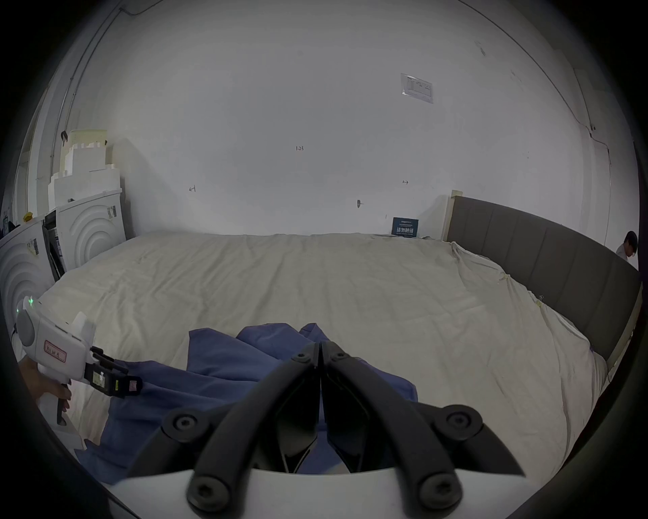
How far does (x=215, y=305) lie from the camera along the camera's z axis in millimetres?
392

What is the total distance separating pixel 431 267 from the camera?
0.65m

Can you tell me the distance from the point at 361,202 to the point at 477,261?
2.222ft

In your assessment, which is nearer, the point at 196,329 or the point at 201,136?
the point at 196,329

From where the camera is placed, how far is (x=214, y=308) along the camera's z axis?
383 mm

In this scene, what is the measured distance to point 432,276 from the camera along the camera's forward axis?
582mm

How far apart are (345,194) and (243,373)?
0.97 meters

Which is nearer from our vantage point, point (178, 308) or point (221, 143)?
point (178, 308)

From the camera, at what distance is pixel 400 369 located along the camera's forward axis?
27.3 cm

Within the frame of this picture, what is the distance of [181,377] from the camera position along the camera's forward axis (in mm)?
198

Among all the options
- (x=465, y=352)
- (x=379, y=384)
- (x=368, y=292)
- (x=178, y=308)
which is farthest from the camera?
(x=368, y=292)

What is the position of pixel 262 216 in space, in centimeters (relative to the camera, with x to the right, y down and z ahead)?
(-34.7, -24.4, 102.2)

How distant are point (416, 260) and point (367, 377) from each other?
735 millimetres

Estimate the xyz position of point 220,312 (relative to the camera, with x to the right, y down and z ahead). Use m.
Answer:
(-0.229, 0.116, 0.375)

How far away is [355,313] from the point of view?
1.347 feet

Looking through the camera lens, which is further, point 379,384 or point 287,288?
point 287,288

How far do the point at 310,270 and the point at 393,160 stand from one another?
0.81m

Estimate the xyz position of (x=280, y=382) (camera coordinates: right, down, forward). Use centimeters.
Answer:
(-1.7, 4.8, 6.4)

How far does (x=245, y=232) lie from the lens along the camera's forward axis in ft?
3.43

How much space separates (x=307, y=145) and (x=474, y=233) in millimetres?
984

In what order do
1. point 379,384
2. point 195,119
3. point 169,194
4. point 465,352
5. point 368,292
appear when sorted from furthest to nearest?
1. point 169,194
2. point 195,119
3. point 368,292
4. point 465,352
5. point 379,384

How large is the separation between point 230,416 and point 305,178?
1.04 metres

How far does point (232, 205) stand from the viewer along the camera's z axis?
98.3cm
